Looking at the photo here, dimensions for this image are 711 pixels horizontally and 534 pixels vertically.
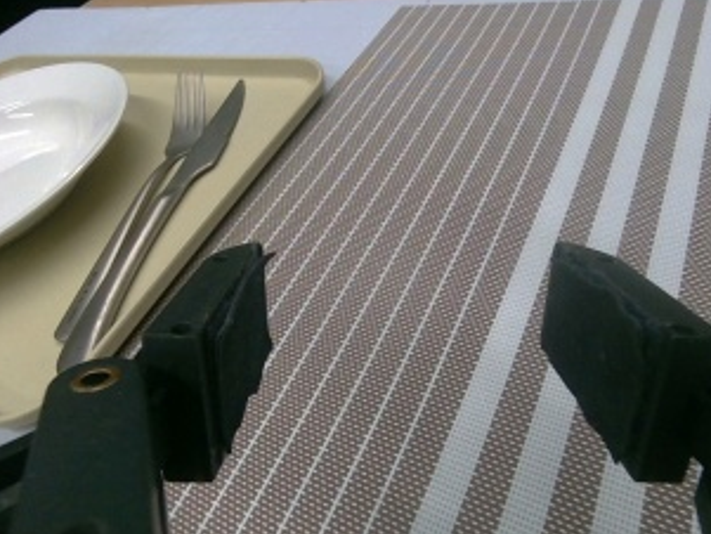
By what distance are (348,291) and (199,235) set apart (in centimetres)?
8.2

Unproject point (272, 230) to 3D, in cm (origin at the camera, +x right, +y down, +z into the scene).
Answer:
(-4.0, -1.8, 25.1)

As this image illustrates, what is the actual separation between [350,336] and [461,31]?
0.772 feet

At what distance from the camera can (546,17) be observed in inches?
12.46

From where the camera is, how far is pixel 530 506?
14.6 cm

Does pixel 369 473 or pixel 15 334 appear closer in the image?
pixel 369 473

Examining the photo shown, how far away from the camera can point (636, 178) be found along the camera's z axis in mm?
217

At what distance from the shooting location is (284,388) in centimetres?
19.1

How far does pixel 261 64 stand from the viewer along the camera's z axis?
349 mm

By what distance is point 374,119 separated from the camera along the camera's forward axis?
0.291 metres

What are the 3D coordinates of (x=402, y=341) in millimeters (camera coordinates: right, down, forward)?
(18, 28, 192)

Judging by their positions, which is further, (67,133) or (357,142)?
(67,133)

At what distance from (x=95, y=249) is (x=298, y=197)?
11.2cm

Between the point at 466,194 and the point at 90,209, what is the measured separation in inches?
8.49

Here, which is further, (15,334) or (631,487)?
(15,334)

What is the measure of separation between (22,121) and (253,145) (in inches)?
7.54

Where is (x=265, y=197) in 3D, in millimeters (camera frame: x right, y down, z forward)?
(-47, -36, 269)

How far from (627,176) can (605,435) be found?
169mm

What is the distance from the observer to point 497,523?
0.476 feet

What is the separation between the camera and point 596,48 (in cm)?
28.1

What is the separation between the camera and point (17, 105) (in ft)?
1.198

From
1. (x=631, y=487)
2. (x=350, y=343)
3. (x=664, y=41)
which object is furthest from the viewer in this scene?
(x=664, y=41)

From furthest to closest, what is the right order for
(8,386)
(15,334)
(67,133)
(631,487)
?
(67,133) > (15,334) > (8,386) > (631,487)
